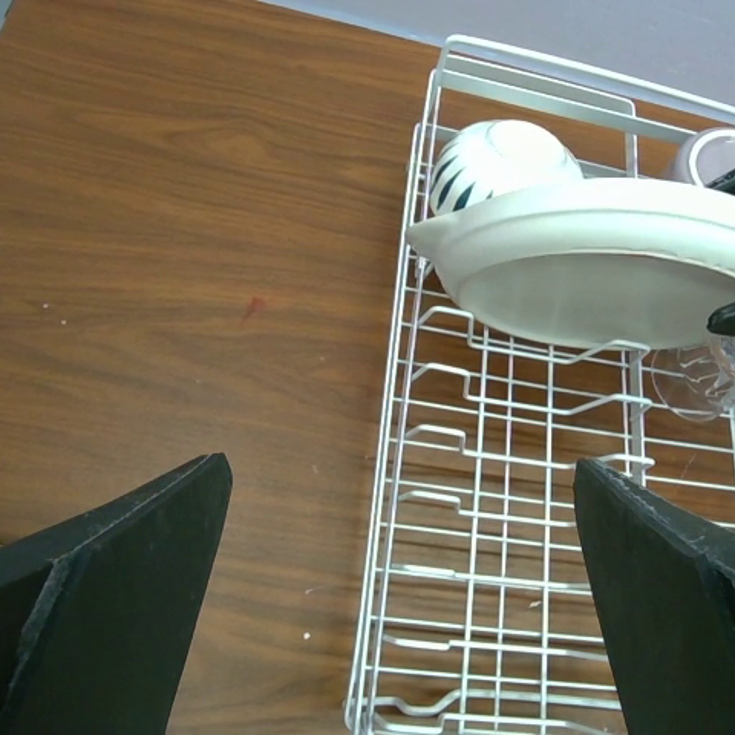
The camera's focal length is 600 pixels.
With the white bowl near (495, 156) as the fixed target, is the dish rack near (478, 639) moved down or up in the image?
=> up
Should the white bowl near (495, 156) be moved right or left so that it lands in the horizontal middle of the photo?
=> left
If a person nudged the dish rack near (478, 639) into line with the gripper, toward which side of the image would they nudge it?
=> left
